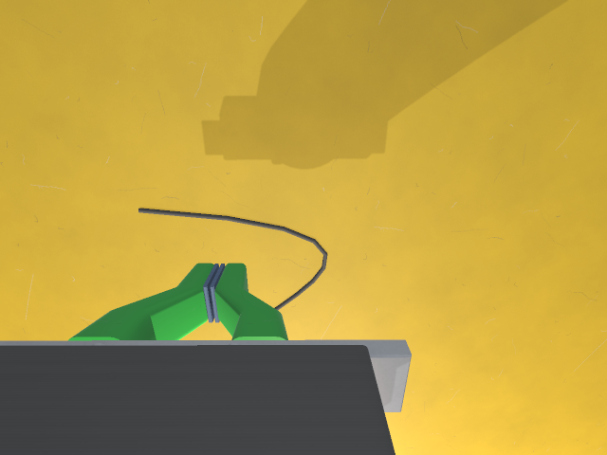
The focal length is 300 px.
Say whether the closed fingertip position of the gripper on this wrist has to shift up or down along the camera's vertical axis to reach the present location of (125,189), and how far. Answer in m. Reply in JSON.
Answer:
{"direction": "up", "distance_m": 0.055}

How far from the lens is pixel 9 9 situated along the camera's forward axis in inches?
8.20

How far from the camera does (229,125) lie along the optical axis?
0.783 ft

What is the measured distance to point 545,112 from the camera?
239 millimetres

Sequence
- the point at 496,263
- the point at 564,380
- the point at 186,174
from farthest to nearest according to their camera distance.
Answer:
the point at 564,380 → the point at 496,263 → the point at 186,174

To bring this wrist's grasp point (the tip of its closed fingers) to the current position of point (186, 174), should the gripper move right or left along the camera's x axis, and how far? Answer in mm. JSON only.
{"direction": "left", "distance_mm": 65}

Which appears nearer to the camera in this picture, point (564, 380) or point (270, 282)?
point (270, 282)

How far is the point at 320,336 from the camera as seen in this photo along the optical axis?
0.32m

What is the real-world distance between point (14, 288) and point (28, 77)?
19.9 centimetres

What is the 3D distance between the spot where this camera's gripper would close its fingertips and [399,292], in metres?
0.22

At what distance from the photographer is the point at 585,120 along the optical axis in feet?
0.79

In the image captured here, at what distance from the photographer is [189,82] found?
0.744 ft

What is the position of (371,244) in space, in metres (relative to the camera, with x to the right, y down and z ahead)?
(0.063, 0.016, 0.279)

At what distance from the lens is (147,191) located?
25.7 centimetres

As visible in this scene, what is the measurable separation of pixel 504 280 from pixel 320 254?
18.6cm

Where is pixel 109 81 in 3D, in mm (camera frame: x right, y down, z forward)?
(-147, -110, 226)

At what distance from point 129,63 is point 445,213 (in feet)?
0.93

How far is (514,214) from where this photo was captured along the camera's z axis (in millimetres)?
271

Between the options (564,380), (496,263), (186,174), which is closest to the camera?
(186,174)

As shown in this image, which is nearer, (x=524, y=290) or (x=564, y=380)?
(x=524, y=290)

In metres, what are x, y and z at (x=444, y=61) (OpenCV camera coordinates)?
(0.106, -0.125, 0.225)

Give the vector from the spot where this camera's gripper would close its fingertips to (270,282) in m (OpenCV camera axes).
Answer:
(0.002, 0.031, 0.167)

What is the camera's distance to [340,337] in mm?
318

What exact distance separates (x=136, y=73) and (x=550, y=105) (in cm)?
32.3

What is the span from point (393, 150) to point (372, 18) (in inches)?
3.77

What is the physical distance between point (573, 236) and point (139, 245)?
40.4cm
